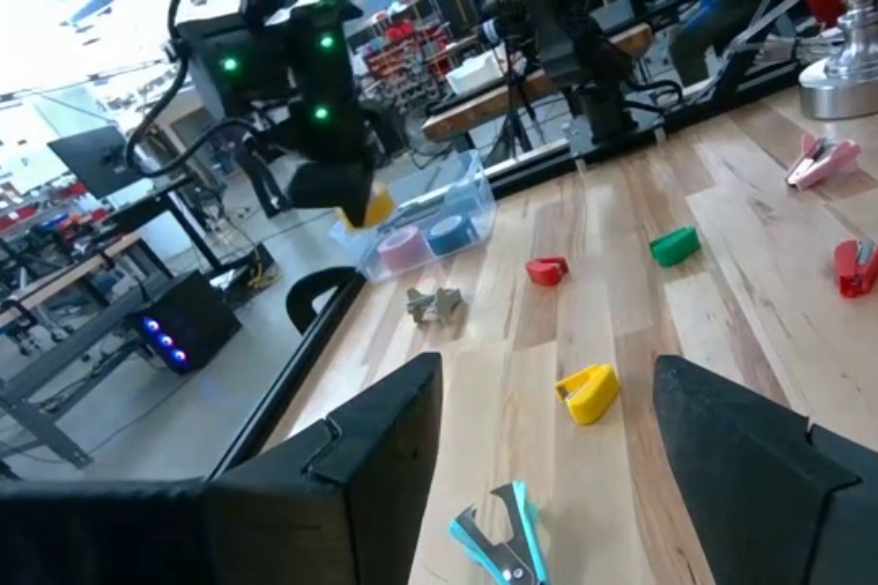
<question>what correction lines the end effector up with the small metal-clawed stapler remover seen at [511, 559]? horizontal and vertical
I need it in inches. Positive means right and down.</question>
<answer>(-0.3, 5.9)</answer>
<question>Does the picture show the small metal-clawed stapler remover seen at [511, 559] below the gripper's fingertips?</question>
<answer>yes</answer>
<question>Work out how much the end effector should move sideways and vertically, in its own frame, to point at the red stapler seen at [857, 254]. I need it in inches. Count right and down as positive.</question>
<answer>(8.2, 1.2)</answer>
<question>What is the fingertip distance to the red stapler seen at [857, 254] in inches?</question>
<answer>11.9</answer>
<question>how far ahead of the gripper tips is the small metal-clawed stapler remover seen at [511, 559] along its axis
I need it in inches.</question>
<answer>3.9</answer>
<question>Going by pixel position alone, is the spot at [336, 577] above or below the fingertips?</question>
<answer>below</answer>
